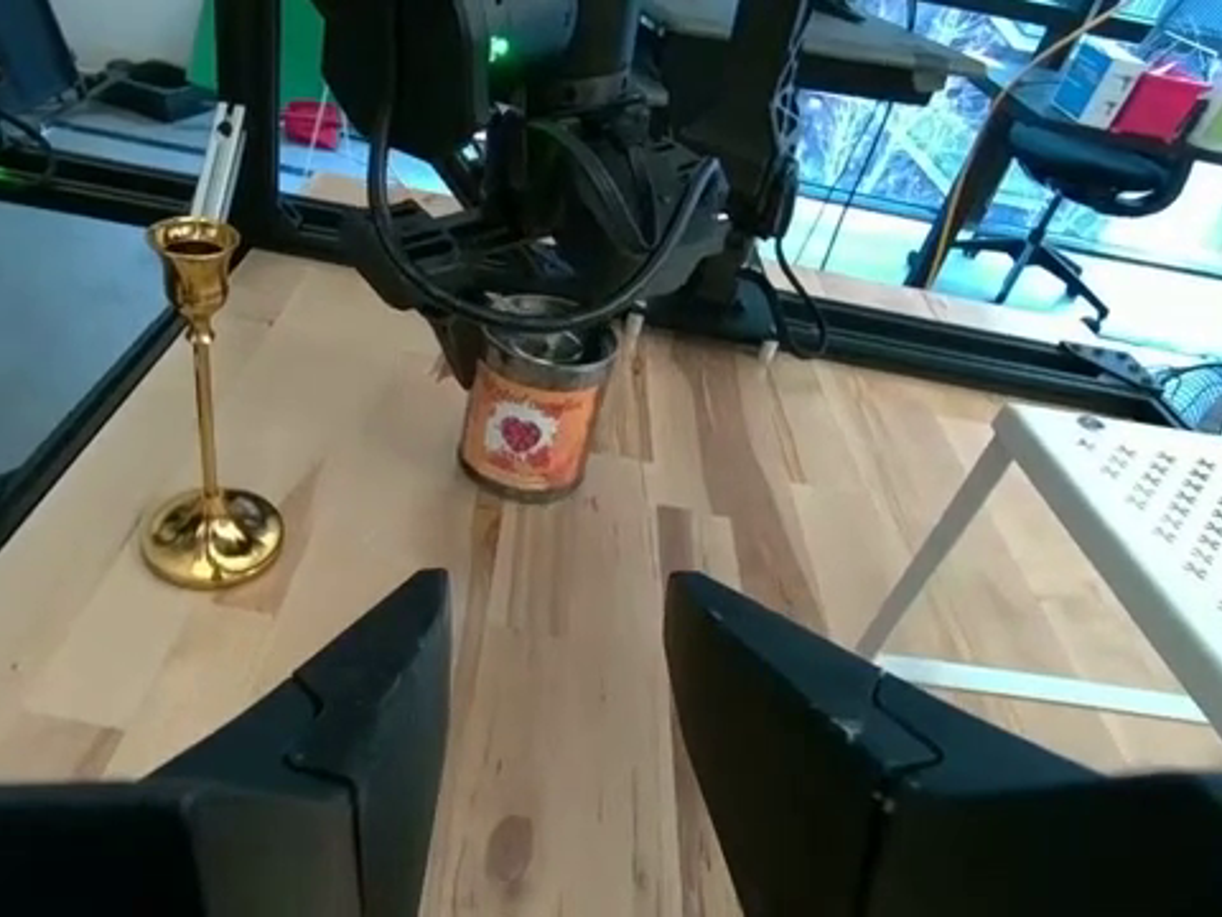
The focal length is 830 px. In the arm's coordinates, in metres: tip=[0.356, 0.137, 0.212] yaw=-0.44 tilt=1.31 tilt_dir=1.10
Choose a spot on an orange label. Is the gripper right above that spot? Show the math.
Orange label: pixel (525, 434)
Where the gripper would land: below the picture
Offset right in the picture: about 0.024 m
Offset up in the picture: about 0.285 m
Picture right, in the arm's axes = (cos(yaw), sin(yaw)) = (cos(-0.44), sin(-0.44)) = (0.905, -0.426)
Picture up, in the arm's axes = (-sin(yaw), cos(yaw)) = (0.426, 0.905)
Move = offset right * picture right + offset up * picture up = 0.024 * (0.905, -0.426) + 0.285 * (0.426, 0.905) = (0.143, 0.248) m
New position = tip + move = (0.356, 0.137) + (0.143, 0.248) = (0.499, 0.385) m
Length of the move = sqrt(0.143^2 + 0.248^2) = 0.286 m
Lined up (within 0.02 m)? 0.286 >= 0.02, so no
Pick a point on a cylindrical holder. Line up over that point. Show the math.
Cylindrical holder: pixel (543, 370)
Where the gripper would land: below the picture
Offset right in the picture: about 0.027 m
Offset up in the picture: about 0.283 m
Picture right, in the arm's axes = (cos(yaw), sin(yaw)) = (cos(-0.44), sin(-0.44)) = (0.905, -0.426)
Picture up, in the arm's axes = (-sin(yaw), cos(yaw)) = (0.426, 0.905)
Move = offset right * picture right + offset up * picture up = 0.027 * (0.905, -0.426) + 0.283 * (0.426, 0.905) = (0.145, 0.245) m
New position = tip + move = (0.356, 0.137) + (0.145, 0.245) = (0.501, 0.382) m
Length of the move = sqrt(0.145^2 + 0.245^2) = 0.285 m
Lined up already (within 0.02 m)? 0.285 >= 0.02, so no
